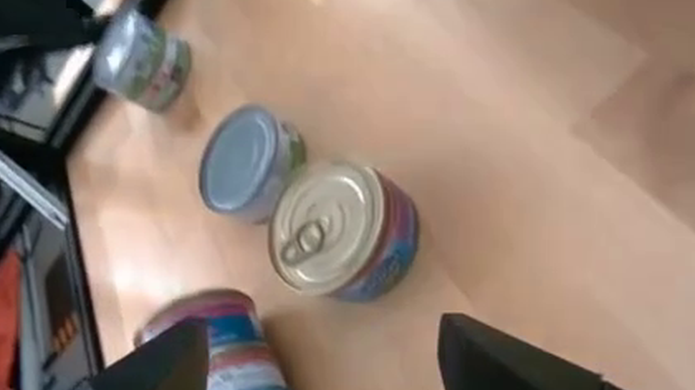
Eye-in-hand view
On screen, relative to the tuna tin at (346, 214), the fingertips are lower.
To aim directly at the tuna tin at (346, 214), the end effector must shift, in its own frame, down.
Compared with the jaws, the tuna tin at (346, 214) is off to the right.
